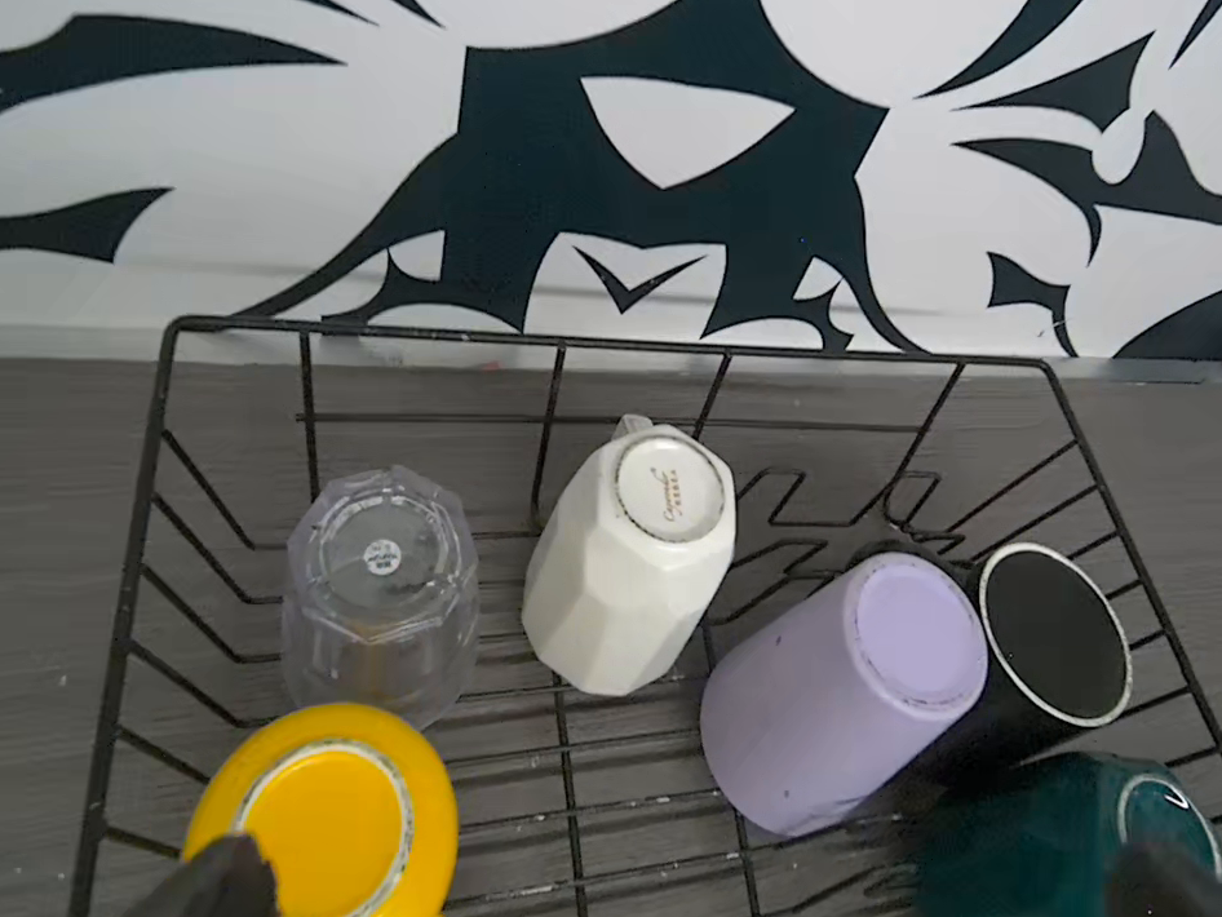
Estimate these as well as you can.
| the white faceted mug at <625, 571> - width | 7.1 cm |
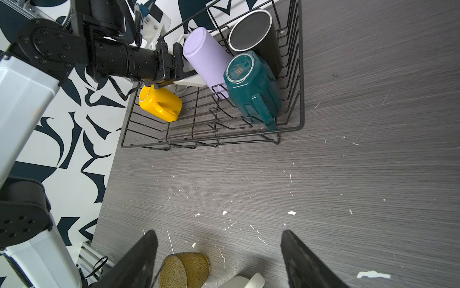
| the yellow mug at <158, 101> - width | 7.5 cm |
